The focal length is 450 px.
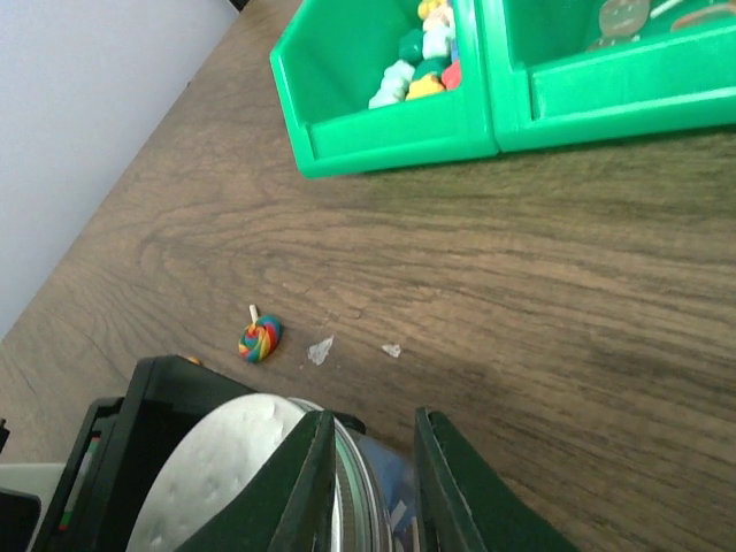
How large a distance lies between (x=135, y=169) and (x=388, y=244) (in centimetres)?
47.6

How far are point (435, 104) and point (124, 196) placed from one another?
18.69 inches

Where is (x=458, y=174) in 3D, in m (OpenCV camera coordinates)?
(0.047, -0.051, 0.226)

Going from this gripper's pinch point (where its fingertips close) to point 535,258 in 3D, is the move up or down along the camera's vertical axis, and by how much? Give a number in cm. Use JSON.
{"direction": "up", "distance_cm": 4.1}

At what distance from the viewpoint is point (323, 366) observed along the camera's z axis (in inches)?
8.41

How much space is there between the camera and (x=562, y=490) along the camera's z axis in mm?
133

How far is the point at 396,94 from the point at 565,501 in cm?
22.6

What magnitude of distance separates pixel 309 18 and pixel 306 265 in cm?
13.6

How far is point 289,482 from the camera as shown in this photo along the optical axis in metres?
0.064

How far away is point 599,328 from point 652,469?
0.148 feet

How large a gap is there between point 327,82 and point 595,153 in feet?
0.492

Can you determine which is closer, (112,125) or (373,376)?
(373,376)

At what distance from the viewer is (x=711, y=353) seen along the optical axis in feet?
0.423

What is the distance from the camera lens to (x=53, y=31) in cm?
56.5

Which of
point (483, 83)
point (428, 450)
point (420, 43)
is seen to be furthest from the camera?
point (420, 43)

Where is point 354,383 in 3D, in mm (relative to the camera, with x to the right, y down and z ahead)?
(-5, 47, 198)

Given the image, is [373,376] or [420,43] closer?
[373,376]

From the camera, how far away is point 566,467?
0.135 metres

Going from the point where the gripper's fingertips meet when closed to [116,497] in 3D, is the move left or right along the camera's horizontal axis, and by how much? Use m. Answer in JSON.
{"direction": "left", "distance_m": 0.085}

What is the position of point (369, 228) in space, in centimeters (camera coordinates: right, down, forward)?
(0.2, -2.6, 24.5)

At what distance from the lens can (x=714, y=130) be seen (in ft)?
0.529

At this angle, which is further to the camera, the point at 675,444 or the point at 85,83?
the point at 85,83

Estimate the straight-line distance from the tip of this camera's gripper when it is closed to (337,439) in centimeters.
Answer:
2.3

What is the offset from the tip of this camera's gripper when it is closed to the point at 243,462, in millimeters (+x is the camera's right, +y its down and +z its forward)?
(-35, 17, 27)

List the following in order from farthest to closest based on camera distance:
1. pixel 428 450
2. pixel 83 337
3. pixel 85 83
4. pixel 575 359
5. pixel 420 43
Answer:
pixel 85 83
pixel 83 337
pixel 420 43
pixel 575 359
pixel 428 450

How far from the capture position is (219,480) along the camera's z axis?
0.123m

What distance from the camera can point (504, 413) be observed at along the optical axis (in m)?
0.154
